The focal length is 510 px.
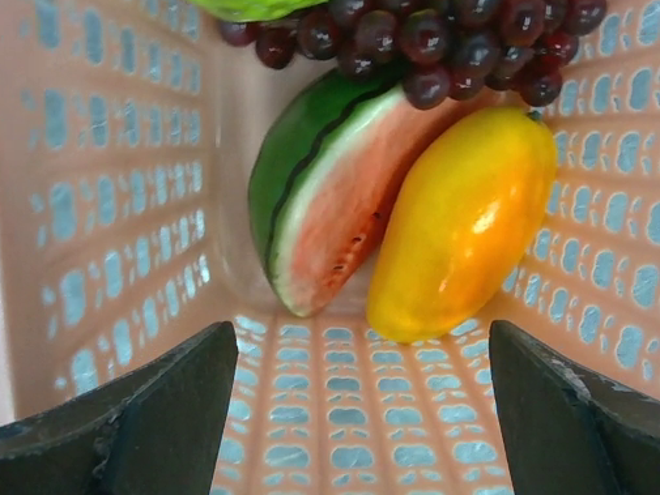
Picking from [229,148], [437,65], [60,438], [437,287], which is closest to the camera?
[60,438]

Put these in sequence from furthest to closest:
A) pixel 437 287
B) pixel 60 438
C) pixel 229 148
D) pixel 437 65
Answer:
pixel 229 148 > pixel 437 287 > pixel 437 65 > pixel 60 438

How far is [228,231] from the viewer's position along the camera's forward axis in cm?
26.0

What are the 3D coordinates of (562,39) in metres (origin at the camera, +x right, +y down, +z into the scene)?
(0.088, -0.079, 0.189)

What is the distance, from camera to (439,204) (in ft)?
0.669

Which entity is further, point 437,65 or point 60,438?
point 437,65

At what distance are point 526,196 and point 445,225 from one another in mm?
36

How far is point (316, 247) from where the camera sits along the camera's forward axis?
22.0 centimetres

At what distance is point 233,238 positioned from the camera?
0.261 meters

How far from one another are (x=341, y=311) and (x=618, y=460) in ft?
0.659

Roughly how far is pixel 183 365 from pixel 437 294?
0.126 metres

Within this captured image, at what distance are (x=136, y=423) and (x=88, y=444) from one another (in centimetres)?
1.4

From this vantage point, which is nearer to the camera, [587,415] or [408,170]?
[587,415]

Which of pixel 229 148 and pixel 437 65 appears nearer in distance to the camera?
pixel 437 65

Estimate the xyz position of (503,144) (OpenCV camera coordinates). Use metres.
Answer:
(0.070, -0.041, 0.200)

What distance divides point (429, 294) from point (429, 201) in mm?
38

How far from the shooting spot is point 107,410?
8.5 centimetres

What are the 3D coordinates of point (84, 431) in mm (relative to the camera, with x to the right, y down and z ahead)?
(-35, 26, 74)

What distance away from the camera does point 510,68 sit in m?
0.188

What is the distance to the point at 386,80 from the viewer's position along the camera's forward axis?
0.660 ft

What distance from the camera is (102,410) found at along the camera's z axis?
8.5 centimetres

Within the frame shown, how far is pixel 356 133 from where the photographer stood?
202 mm

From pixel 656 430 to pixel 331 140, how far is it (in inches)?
6.29
